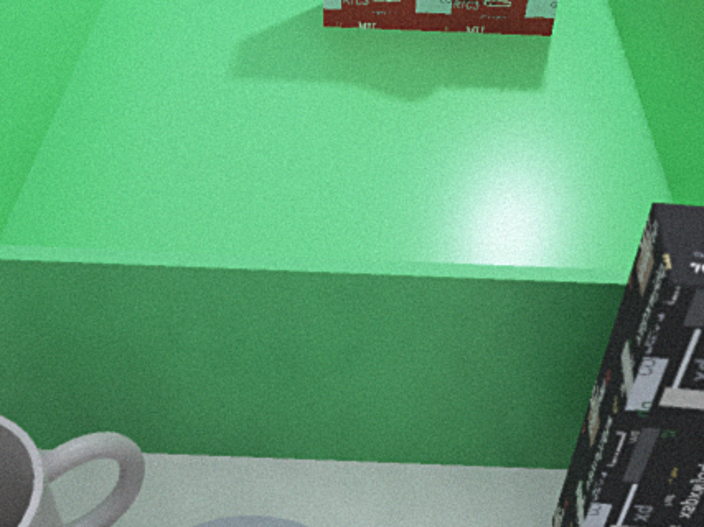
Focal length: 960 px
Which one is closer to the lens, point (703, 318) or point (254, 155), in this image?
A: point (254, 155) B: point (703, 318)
B
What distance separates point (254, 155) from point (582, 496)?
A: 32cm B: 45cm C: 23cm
A
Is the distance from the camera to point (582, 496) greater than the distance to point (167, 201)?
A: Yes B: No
B
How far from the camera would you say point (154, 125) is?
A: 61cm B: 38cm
A
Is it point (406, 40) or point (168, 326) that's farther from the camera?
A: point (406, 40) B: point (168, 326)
A
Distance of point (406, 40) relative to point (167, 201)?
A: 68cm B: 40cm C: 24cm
C
